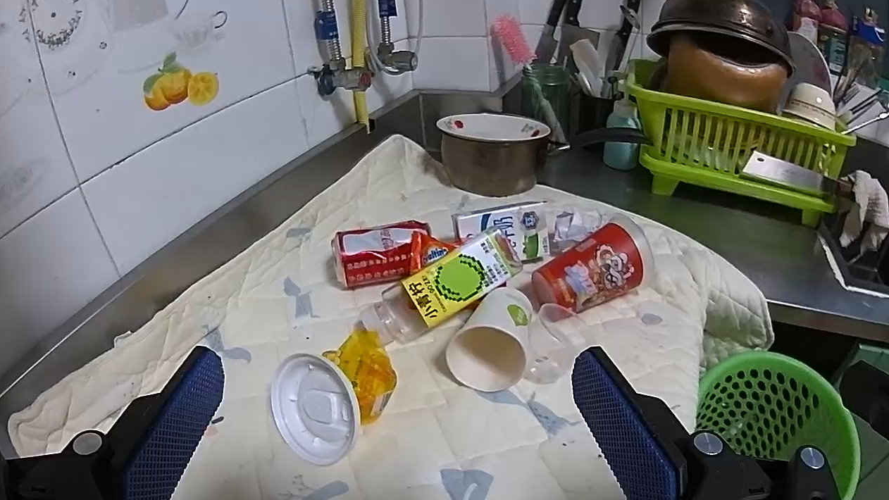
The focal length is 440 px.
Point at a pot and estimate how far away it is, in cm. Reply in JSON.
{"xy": [489, 153], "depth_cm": 62.1}
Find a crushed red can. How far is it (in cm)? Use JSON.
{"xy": [368, 254], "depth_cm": 47.6}
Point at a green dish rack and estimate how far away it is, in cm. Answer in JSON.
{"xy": [704, 143], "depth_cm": 53.5}
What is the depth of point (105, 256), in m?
0.36
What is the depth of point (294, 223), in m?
0.56
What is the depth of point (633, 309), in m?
0.42
